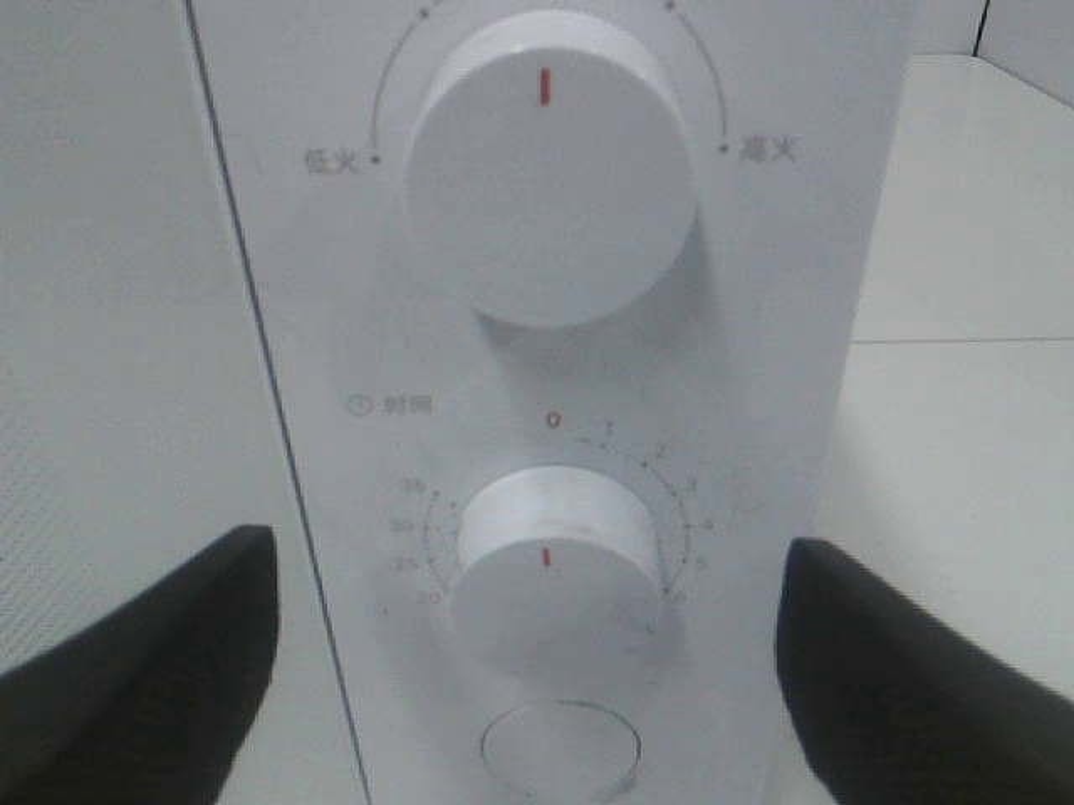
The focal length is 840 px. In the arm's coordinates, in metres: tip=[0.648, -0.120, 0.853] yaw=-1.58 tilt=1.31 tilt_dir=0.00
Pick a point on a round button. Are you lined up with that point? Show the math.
Round button: pixel (561, 752)
Spot straight below the gripper: below the picture
Gap right in the picture ~ 0.005 m
Gap up in the picture ~ 0.023 m
Picture right, in the arm's axes = (cos(yaw), sin(yaw)) = (cos(-1.58), sin(-1.58)) = (-0.009, -1.000)
Picture up, in the arm's axes = (-sin(yaw), cos(yaw)) = (1.000, -0.009)
Move = gap right * picture right + gap up * picture up = 0.005 * (-0.009, -1.000) + 0.023 * (1.000, -0.009) = (0.023, -0.005) m
New position = tip + move = (0.648, -0.120) + (0.023, -0.005) = (0.671, -0.125) m
Length of the move = sqrt(0.023**2 + (-0.005)**2) = 0.024 m
Lined up (within 0.02 m)? 0.024 >= 0.02, so no
